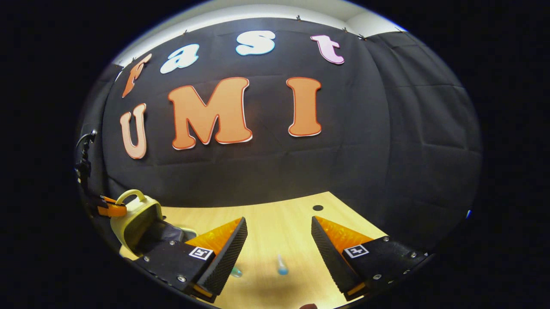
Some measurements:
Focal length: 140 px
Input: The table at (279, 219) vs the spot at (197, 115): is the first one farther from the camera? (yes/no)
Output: Yes
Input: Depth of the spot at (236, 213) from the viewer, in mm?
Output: About 625 mm
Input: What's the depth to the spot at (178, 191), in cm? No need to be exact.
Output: About 58 cm
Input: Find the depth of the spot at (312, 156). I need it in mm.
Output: About 656 mm
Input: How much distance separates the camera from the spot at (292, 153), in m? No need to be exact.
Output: About 0.63 m
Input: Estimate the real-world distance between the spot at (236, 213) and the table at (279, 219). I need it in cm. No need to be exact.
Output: About 22 cm
